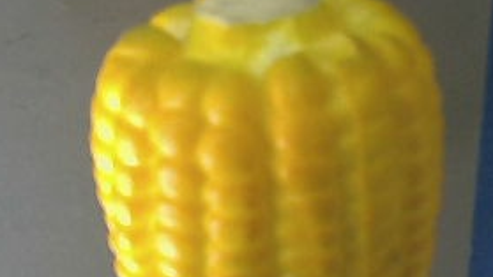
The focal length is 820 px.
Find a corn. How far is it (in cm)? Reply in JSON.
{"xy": [265, 117], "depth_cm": 10.0}
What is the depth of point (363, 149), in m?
0.102
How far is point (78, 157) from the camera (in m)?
0.173
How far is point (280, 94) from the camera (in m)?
0.100
